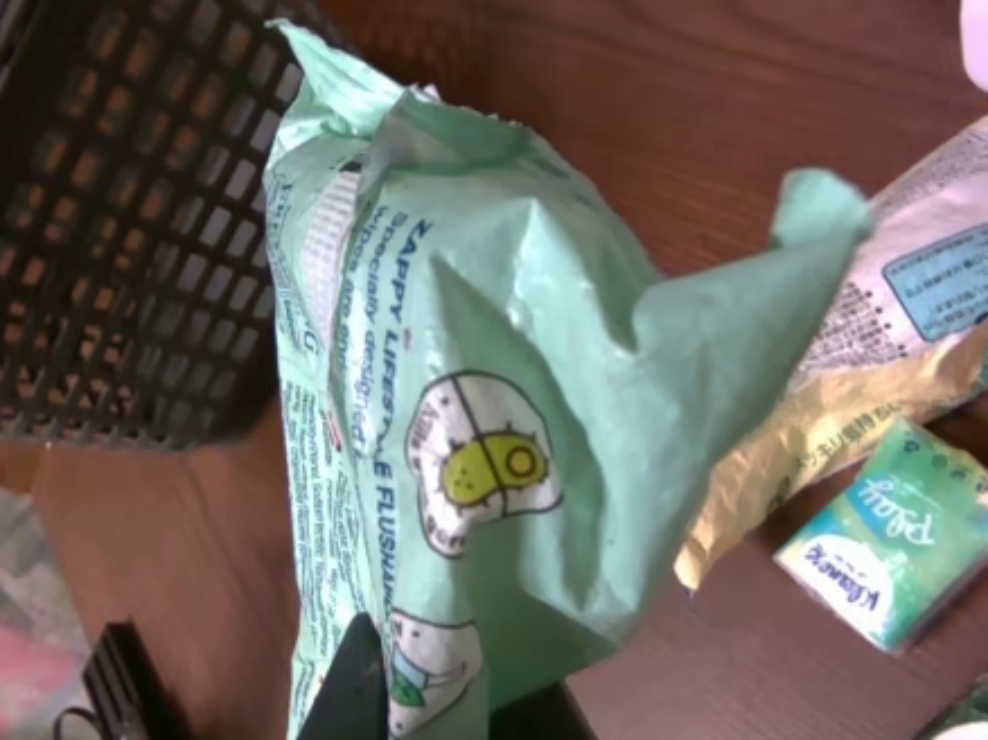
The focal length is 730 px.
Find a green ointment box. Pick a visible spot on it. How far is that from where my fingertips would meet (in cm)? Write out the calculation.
Where the fingertips would meet: pixel (418, 671), depth ≈ 9.5 cm
Green ointment box: pixel (930, 515), depth ≈ 25.5 cm
Forward = object depth − fingertip depth = 25.5 − 9.5 = 16.0 cm
Right of the fingertips ≈ 18.0 cm
Down from the fingertips ≈ 0.5 cm
Total distance = √(forward² + right² + down²) = √(16.0² + 18.0² + 0.5²) = 24.1 cm
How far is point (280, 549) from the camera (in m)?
0.55
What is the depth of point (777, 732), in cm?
29.9
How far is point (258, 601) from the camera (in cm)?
55.0
